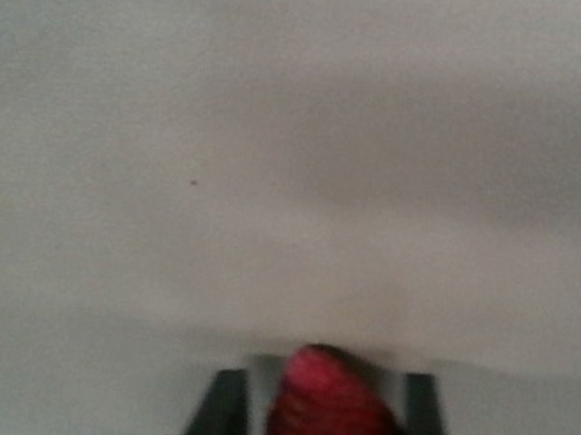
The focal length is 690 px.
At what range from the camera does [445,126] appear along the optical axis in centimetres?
14.5

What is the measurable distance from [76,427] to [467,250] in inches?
4.32

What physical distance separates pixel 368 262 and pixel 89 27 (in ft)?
0.263

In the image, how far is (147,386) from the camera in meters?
0.179

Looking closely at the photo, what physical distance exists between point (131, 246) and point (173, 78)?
4.2 centimetres

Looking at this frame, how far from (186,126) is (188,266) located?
34 mm

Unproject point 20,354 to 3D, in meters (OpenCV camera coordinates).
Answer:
(-0.066, 0.033, 0.181)

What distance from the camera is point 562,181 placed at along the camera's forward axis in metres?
0.145

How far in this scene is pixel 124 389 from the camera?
0.591 feet

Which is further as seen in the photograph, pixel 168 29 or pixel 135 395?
pixel 135 395

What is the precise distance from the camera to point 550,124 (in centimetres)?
14.1

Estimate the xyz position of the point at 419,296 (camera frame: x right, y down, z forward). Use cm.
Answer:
(3.0, 1.8, 16.0)

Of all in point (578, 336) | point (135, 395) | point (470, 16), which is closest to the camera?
point (470, 16)

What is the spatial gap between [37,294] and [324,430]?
7.8 cm

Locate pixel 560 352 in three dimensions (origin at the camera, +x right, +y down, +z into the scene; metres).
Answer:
(0.065, 0.032, 0.160)

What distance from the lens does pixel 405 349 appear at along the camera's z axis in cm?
16.5

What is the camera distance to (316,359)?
0.523ft

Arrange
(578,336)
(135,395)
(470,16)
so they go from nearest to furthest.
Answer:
(470,16), (578,336), (135,395)

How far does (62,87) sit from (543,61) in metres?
0.104

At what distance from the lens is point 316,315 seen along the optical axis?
0.165 metres

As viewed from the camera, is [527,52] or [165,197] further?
[165,197]

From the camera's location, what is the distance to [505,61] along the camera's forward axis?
0.138 metres
